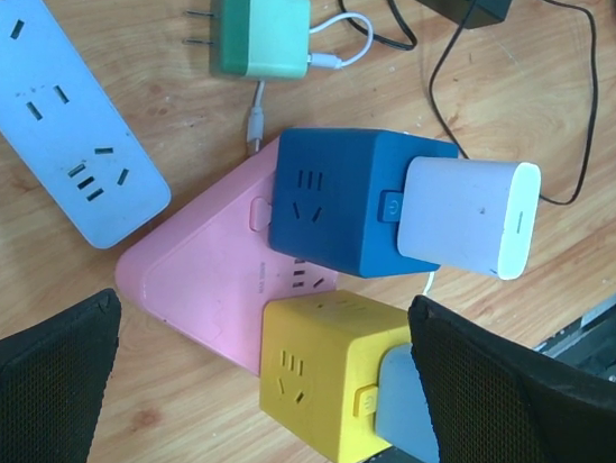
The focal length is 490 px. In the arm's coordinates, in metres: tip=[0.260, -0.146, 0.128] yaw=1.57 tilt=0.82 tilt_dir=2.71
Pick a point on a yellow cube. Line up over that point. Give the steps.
Yellow cube: pixel (332, 332)
Spot straight below the gripper: (195, 254)
Error right in the picture: about 0.050 m
Error up in the picture: about -0.030 m
Picture right, in the arm's axes = (cos(yaw), sin(yaw)) = (cos(1.57), sin(1.57)) = (0.001, 1.000)
Picture up, in the arm's axes = (-sin(yaw), cos(yaw)) = (-1.000, 0.001)
Move = error right * picture right + error up * picture up = 0.050 * (0.001, 1.000) + (-0.030) * (-1.000, 0.001) = (0.030, 0.050) m
New position = tip + move = (0.260, -0.146) + (0.030, 0.050) = (0.290, -0.096) m
Length of the move = sqrt(0.030^2 + 0.050^2) = 0.058 m
Lined up before the move (within 0.02 m)? 0.058 >= 0.02, so no
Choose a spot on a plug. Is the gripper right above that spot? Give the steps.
Plug: pixel (259, 16)
Spot straight below the gripper: (195, 254)
Error right in the picture: about 0.034 m
Error up in the picture: about 0.109 m
Picture right, in the arm's axes = (cos(yaw), sin(yaw)) = (cos(1.57), sin(1.57)) = (0.001, 1.000)
Picture up, in the arm's axes = (-sin(yaw), cos(yaw)) = (-1.000, 0.001)
Move = error right * picture right + error up * picture up = 0.034 * (0.001, 1.000) + 0.109 * (-1.000, 0.001) = (-0.109, 0.034) m
New position = tip + move = (0.260, -0.146) + (-0.109, 0.034) = (0.151, -0.112) m
Length of the move = sqrt((-0.109)^2 + 0.034^2) = 0.114 m
Lined up (within 0.02 m)? 0.114 >= 0.02, so no
